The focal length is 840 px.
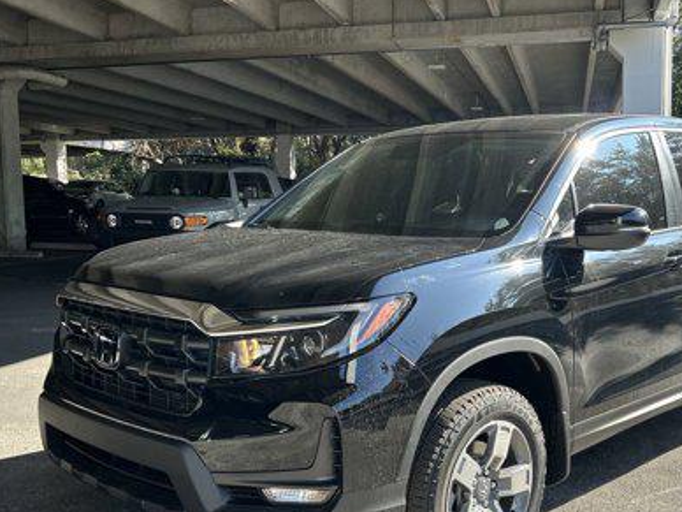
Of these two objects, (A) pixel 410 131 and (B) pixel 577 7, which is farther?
(B) pixel 577 7

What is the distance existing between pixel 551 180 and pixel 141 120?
30522 mm

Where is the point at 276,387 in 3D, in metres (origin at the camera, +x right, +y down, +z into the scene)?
(-0.22, 0.45, 2.87)

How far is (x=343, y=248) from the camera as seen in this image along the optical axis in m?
3.50

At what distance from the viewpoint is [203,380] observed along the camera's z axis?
118 inches

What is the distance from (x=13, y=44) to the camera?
18.0 metres

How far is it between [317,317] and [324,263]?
38 cm

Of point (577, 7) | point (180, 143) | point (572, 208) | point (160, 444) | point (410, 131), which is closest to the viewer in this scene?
point (160, 444)

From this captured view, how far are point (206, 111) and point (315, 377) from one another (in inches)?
1061

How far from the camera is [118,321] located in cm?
336

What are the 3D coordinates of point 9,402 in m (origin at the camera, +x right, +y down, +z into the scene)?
(-2.40, 1.06, 6.24)

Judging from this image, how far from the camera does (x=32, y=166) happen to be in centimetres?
6223

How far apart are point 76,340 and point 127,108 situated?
85.0ft

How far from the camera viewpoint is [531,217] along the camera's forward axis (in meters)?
3.57

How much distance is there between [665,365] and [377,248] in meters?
1.73

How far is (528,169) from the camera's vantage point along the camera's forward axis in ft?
12.6

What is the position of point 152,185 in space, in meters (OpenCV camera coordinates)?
(-3.10, -1.15, 14.21)

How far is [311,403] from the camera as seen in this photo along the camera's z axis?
2.83 meters

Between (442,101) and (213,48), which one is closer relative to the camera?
(213,48)

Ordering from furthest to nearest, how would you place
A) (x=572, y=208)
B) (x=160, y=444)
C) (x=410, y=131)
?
(x=410, y=131), (x=572, y=208), (x=160, y=444)

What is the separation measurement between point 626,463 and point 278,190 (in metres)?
10.6

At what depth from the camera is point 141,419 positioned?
314 centimetres

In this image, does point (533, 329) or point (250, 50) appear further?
point (250, 50)
